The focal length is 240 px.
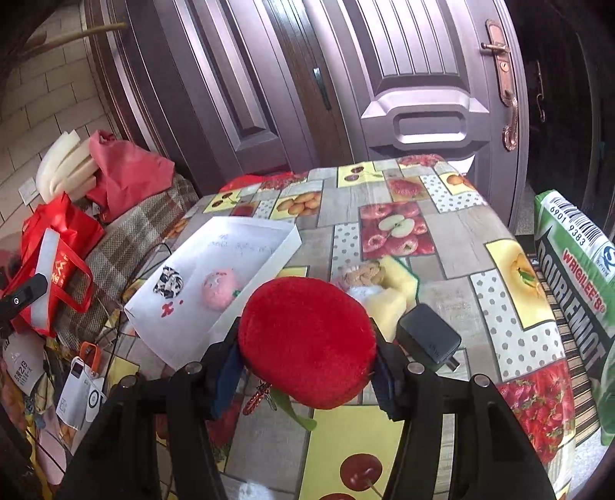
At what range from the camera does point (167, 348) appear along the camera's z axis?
321 mm

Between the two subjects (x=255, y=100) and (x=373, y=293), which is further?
(x=255, y=100)

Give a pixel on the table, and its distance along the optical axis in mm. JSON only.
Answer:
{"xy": [454, 235], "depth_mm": 338}

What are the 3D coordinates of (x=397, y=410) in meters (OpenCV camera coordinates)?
(0.030, 0.049, 0.062)

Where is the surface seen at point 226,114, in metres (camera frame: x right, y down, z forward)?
(-0.326, -0.603, 0.810)

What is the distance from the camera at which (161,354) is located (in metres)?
0.281

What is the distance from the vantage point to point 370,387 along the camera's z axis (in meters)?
0.216

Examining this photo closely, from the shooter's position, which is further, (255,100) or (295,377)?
(255,100)

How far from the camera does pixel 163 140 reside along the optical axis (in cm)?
74.3

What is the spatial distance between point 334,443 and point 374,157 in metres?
0.900

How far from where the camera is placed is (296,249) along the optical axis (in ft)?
1.377

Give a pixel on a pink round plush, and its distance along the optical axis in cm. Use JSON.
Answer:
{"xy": [220, 292], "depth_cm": 33.1}

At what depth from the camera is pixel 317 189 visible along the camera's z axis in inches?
22.85

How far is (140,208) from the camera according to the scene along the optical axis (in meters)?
0.627

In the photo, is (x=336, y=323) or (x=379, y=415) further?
(x=379, y=415)

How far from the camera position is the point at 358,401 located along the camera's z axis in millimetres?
208

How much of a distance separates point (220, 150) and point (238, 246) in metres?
0.690

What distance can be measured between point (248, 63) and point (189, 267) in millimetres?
774

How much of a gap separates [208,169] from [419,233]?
91.2 centimetres
